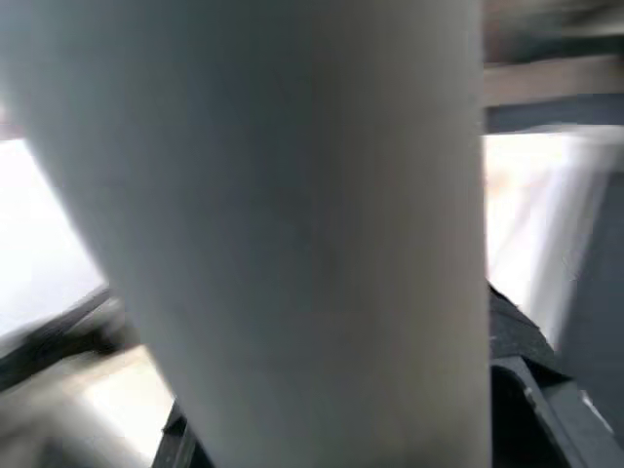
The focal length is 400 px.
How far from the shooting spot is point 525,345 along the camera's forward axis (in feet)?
0.21

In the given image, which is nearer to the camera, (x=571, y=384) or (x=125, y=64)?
(x=125, y=64)

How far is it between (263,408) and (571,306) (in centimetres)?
22.1

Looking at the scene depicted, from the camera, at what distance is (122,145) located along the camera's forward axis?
0.139 feet

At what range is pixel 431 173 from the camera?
1.91 inches

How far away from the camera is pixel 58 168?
4.7cm

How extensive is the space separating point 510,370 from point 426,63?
49 mm

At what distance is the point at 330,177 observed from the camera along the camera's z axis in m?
0.04

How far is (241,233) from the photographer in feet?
0.15

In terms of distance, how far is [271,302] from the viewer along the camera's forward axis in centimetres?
4.9

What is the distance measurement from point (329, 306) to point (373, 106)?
0.081 ft

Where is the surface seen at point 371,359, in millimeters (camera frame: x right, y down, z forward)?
(8, 18, 54)

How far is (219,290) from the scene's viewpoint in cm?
4.9

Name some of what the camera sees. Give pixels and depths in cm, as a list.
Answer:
- upright white plastic tube (292,214): 4.5 cm

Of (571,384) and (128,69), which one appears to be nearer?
(128,69)

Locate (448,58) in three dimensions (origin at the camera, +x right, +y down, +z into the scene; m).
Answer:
(0.016, -0.020, 0.046)

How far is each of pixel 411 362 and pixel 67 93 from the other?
0.05m
